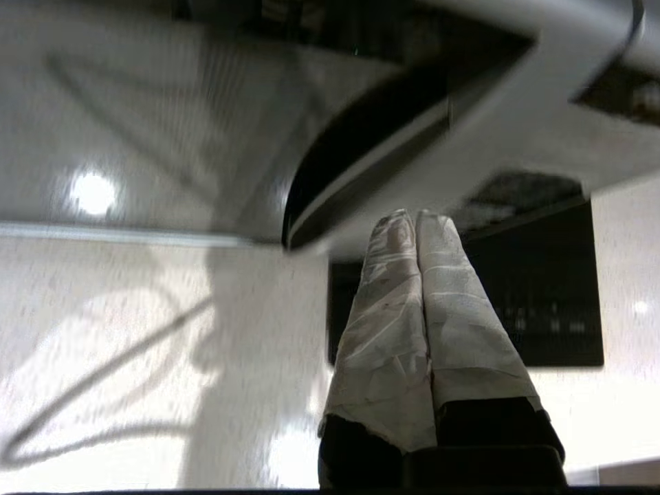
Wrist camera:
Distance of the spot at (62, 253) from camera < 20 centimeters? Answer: no
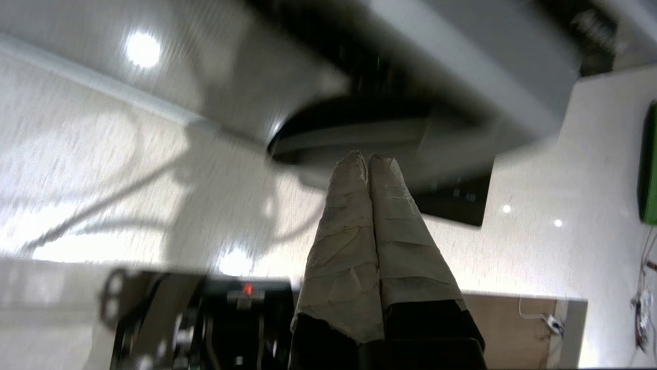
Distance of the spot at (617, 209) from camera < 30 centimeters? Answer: no
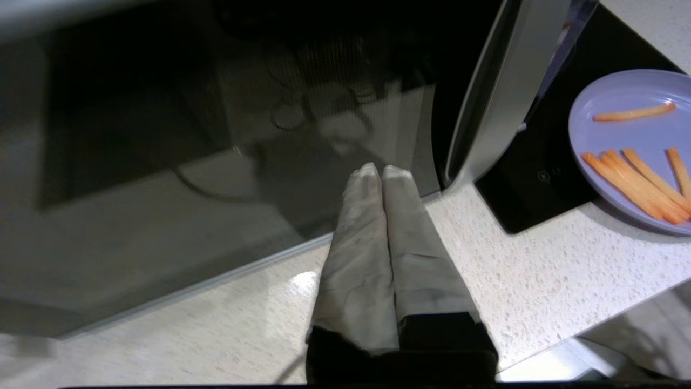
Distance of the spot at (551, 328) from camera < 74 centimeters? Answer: yes
